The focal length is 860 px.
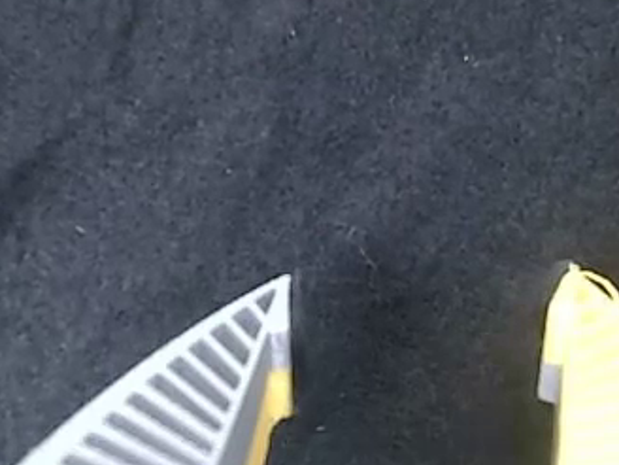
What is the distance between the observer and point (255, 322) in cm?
11.7

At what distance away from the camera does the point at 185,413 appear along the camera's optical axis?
0.099 metres

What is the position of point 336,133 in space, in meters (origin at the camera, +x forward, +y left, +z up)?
(0.140, -0.004, 0.016)

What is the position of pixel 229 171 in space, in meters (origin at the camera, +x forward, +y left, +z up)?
(0.141, 0.013, 0.010)

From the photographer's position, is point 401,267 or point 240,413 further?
point 401,267

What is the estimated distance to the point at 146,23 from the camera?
0.456 ft

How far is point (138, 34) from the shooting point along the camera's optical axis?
0.139 meters

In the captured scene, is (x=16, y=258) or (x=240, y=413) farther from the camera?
(x=16, y=258)

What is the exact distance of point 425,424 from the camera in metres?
0.144

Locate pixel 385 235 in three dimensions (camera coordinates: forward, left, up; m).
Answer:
(0.142, -0.013, 0.000)

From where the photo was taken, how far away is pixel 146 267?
14.2cm

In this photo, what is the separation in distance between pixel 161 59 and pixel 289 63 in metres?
0.021

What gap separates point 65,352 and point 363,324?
4.9cm

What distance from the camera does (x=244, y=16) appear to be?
139mm

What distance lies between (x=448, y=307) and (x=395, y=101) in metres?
0.035

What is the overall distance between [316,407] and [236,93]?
0.053 meters

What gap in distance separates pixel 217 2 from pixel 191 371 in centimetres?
6.3

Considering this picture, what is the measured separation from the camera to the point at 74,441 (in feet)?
0.307

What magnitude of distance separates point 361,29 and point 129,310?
6.0 cm

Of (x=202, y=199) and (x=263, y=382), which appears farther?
(x=202, y=199)

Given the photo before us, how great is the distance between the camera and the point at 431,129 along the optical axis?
0.140 m
